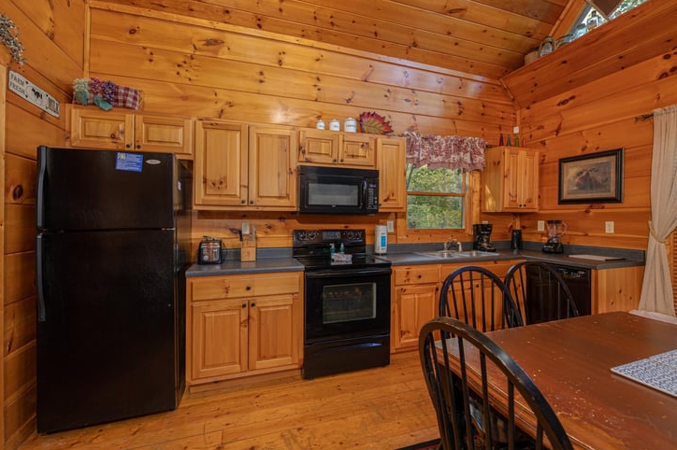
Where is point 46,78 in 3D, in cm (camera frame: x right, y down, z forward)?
(-188, -94, 215)

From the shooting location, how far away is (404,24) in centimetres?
316

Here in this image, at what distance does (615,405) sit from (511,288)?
8.38ft

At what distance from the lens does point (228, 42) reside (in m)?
2.95

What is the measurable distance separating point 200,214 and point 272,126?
986 millimetres

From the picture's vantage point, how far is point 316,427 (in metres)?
1.94

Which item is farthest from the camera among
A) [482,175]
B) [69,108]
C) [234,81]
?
[482,175]

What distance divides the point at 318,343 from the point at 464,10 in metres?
3.34

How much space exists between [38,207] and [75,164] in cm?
30

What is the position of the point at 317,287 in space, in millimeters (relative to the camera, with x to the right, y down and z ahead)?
(-160, 483, 2502)

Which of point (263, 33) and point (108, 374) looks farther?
point (263, 33)

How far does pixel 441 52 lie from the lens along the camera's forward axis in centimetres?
347

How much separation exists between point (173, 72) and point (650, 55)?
411 cm

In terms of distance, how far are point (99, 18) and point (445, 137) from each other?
10.8 ft

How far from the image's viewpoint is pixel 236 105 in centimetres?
298

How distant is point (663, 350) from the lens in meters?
1.14

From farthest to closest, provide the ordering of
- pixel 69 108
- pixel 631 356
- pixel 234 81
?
pixel 234 81
pixel 69 108
pixel 631 356

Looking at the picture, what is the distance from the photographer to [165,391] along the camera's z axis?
82.2 inches

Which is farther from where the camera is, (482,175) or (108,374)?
(482,175)

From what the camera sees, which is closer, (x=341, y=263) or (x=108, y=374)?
(x=108, y=374)

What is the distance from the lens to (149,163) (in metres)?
2.05

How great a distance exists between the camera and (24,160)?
75.4 inches

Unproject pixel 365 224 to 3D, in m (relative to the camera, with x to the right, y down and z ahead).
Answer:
(0.28, 0.00, 3.33)
